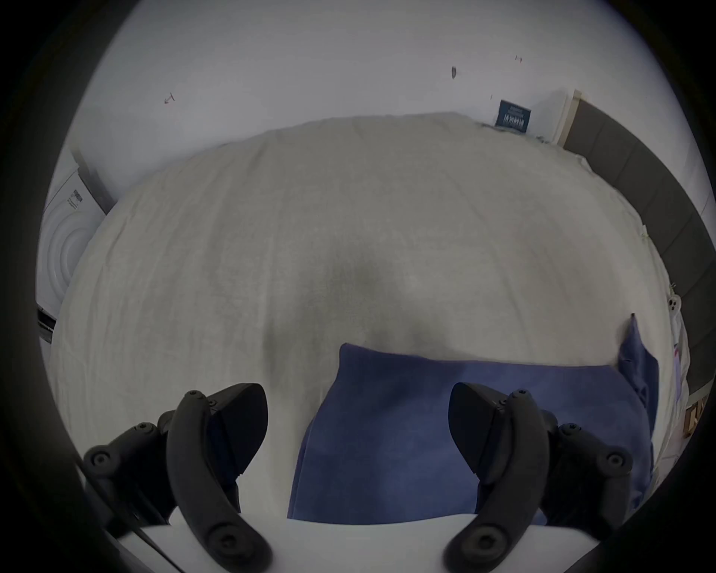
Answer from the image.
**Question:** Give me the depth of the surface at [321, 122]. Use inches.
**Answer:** 18.5in

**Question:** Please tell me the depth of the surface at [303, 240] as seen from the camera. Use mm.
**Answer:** 215mm

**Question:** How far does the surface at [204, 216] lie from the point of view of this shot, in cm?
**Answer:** 25.8cm

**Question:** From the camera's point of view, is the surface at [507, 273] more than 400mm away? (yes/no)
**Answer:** no

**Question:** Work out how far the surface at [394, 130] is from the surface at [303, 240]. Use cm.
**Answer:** 38.6cm

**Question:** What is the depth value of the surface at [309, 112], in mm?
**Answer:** 525mm

